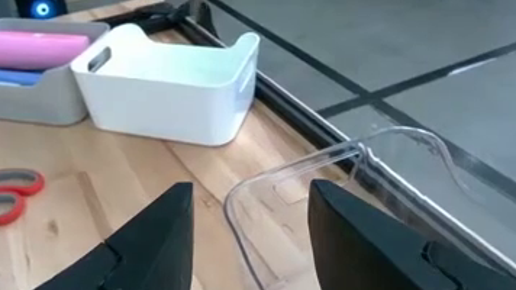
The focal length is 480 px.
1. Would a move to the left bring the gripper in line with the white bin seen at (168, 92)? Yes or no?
yes
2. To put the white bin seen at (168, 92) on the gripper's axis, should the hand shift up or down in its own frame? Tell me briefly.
You'd move down.
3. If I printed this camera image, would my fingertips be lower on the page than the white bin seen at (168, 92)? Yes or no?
Yes.
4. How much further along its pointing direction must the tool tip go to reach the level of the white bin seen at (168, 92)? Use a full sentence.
Depth-wise, along the approach, the white bin seen at (168, 92) lies in front of the fingers by 15.0 inches.
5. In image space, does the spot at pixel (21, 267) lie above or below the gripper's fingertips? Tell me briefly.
The spot at pixel (21, 267) appears below the gripper's fingertips in the image.
